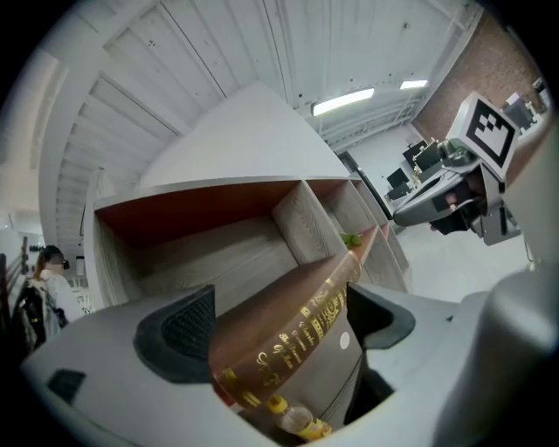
1. Less than 100 millimeters between the lens and the spot at (217, 319)?
No.
2. Tell me how far into the scene the spot at (347, 160) sits, measured from the camera. Tell me briefly.
From the viewpoint of this photo, the spot at (347, 160) is 3413 millimeters away.
3. If I'm looking through this camera, how far away is the spot at (295, 129)? Tell me briefly.
The spot at (295, 129) is at a depth of 849 millimeters.
4. camera to the spot at (244, 241) distance pls
Tell me briefly.
Measured from the camera, the spot at (244, 241) is 269 millimeters away.
5. Tell me if the spot at (310, 340) is nearer to the camera than 40 millimeters.
No.
